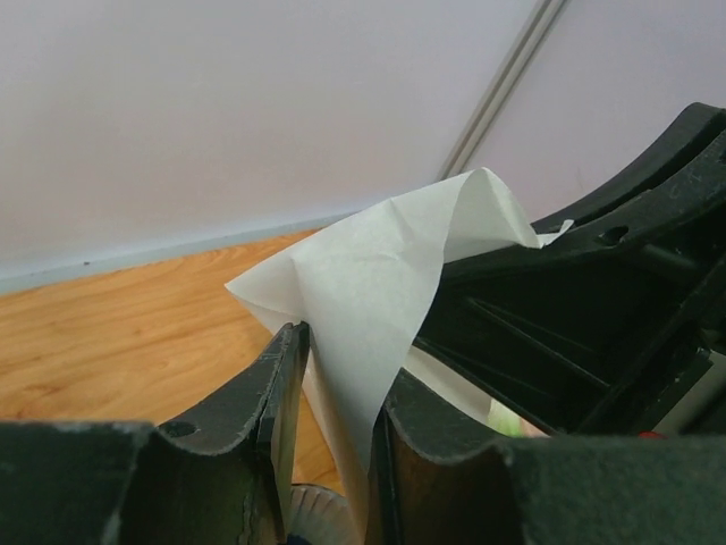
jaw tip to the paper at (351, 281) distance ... 2.8 centimeters.
